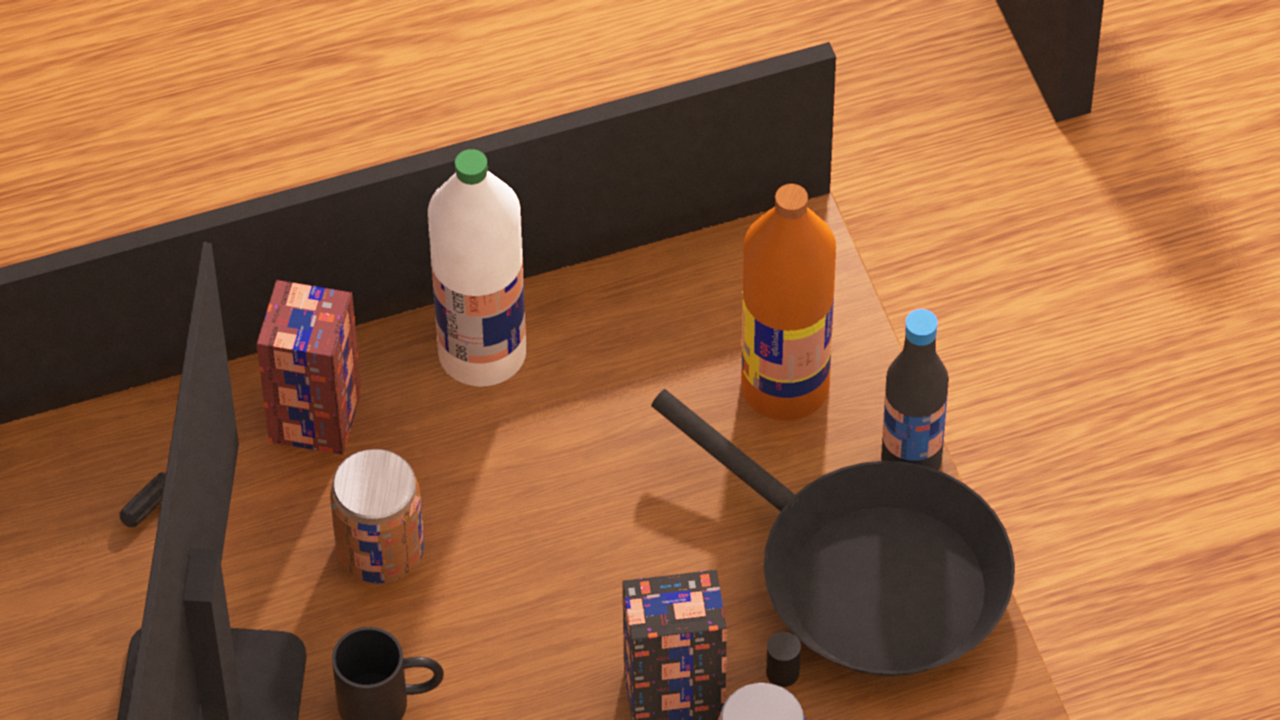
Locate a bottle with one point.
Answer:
(477, 274)

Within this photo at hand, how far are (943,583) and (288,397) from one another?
0.657 metres

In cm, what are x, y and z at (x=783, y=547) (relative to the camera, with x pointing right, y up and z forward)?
(13.8, -18.0, 456.6)

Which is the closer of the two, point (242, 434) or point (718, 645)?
point (718, 645)

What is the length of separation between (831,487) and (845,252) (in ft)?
1.008

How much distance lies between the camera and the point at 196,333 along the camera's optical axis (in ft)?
13.889

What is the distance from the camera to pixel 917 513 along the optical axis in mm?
4612

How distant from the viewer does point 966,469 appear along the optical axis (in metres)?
5.691

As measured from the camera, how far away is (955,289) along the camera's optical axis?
19.165 ft

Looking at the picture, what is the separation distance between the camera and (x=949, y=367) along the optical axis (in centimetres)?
577.5

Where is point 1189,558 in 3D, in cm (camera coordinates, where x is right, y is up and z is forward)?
(65.0, -23.5, 561.8)

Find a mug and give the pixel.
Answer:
(376, 675)

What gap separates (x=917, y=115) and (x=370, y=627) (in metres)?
1.751

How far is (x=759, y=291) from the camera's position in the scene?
177.85 inches

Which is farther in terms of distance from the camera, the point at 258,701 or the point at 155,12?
the point at 155,12

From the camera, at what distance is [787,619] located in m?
4.506

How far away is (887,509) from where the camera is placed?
15.141 feet

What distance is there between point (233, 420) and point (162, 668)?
42.5 cm

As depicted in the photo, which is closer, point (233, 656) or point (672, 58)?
point (233, 656)
